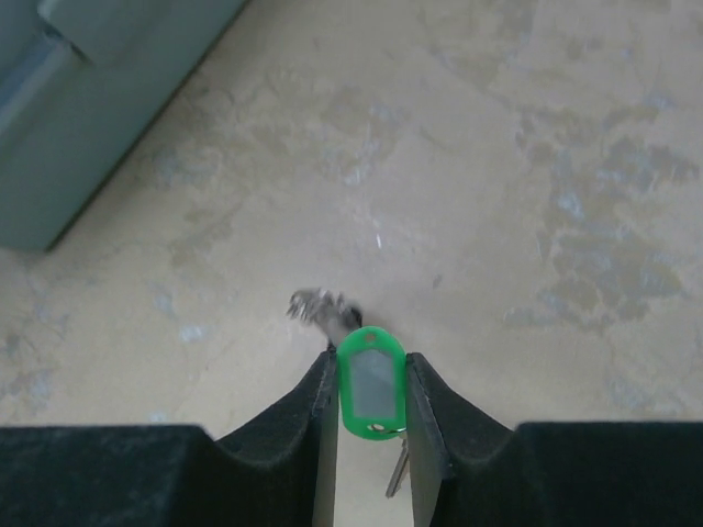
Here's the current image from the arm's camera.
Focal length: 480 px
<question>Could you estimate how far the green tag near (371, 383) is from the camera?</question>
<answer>5.5 inches</answer>
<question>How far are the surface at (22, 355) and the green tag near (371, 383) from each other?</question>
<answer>15.2 inches</answer>
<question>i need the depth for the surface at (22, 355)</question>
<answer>16.0 inches</answer>
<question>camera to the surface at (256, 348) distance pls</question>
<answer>14.1 inches</answer>
